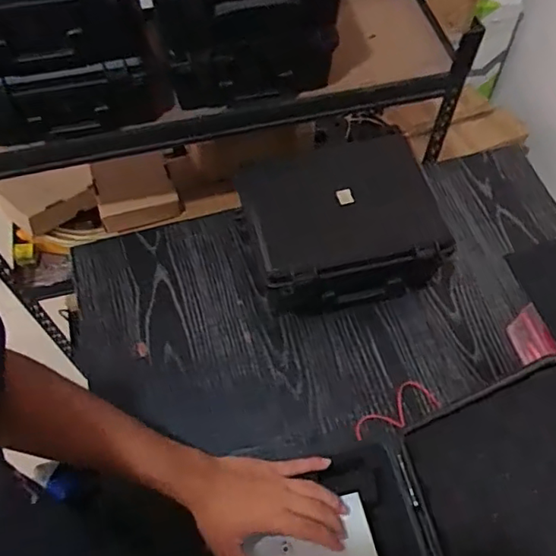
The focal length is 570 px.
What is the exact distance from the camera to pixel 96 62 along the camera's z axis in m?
0.815

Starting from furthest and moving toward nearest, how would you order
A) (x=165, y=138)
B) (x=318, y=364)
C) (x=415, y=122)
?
(x=415, y=122) > (x=165, y=138) > (x=318, y=364)

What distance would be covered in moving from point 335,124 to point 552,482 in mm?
857

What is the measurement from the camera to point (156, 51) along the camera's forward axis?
2.697 ft

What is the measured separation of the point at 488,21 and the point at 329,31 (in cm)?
97.5

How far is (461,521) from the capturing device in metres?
0.603

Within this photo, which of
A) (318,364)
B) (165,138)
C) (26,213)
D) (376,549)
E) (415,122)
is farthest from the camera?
(415,122)

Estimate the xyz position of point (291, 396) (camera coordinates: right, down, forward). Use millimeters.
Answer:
(18, 163, 792)

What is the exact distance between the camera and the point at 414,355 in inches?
32.12

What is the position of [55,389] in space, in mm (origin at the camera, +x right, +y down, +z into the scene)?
(-224, 112, 575)

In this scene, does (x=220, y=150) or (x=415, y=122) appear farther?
(x=415, y=122)

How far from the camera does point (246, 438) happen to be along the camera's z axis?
30.34 inches

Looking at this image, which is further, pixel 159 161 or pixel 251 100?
pixel 159 161

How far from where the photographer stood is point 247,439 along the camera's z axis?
0.770 m

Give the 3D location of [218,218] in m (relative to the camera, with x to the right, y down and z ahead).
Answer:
(-0.098, -0.098, 0.943)

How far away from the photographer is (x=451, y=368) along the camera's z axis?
2.674 feet

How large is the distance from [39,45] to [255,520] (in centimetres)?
67.1

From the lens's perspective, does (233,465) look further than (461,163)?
No

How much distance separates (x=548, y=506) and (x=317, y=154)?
56.1 centimetres

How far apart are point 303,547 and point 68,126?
685mm

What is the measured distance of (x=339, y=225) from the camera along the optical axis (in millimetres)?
849

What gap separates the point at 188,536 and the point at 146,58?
2.107ft

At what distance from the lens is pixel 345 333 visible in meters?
0.822
